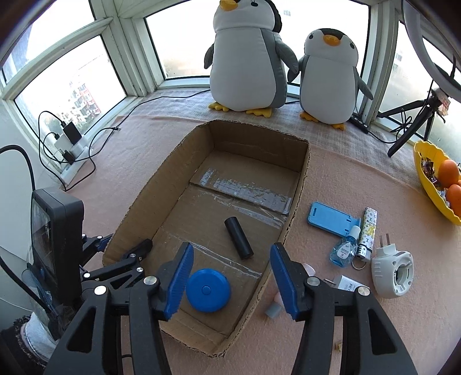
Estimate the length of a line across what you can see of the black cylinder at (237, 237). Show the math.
Actual size ≈ 5.5 cm
Endpoints: (228, 218), (248, 258)
Size in pixels = √((248 - 228)² + (258 - 218)²) = 45 px
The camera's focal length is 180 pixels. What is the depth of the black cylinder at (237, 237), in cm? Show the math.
Distance from the camera = focal length · actual size / size in pixels = 180 · 5.5 / 45 = 22.0 cm
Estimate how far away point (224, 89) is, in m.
0.331
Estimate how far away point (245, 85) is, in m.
0.307
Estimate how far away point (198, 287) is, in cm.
17.4
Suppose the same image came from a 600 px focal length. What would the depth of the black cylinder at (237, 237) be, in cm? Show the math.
Distance from the camera = focal length · actual size / size in pixels = 600 · 5.5 / 45 = 73.3 cm
